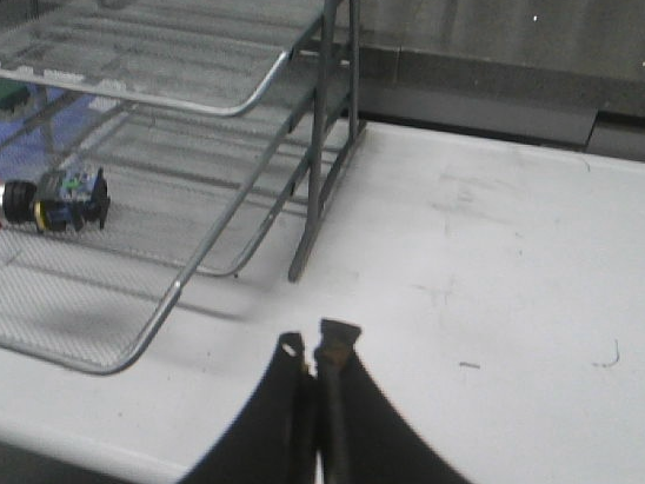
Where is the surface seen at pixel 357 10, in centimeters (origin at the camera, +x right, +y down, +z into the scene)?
(3.1, -20.8, 51.4)

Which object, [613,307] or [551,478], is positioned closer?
[551,478]

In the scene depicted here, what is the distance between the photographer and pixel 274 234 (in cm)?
53.7

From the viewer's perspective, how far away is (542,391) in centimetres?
41.5

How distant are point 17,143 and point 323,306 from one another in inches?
12.66

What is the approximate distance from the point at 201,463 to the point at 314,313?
0.392 metres

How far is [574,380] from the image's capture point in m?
0.424

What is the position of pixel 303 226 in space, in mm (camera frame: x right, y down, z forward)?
(-18, -15, 549)

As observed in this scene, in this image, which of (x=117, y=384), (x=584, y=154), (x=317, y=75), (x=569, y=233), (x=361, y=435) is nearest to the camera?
(x=361, y=435)

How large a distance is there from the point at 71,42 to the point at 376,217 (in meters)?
0.310

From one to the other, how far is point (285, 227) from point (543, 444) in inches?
10.96

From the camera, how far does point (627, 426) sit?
0.397 meters

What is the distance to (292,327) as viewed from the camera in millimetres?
450

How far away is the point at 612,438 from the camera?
0.390 metres

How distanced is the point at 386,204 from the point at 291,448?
0.516m

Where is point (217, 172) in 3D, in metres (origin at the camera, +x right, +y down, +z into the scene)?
(-0.109, -0.072, 0.594)

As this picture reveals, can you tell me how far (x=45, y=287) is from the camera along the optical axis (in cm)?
47.0

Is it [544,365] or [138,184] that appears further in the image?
[138,184]

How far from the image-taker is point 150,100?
15.64 inches

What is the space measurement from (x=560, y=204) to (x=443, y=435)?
12.24 inches

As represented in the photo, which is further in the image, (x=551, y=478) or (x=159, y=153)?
(x=159, y=153)

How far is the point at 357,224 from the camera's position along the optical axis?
1.821 feet

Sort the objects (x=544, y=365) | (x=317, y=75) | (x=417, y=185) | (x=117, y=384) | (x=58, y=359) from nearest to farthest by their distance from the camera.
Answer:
1. (x=58, y=359)
2. (x=117, y=384)
3. (x=544, y=365)
4. (x=317, y=75)
5. (x=417, y=185)
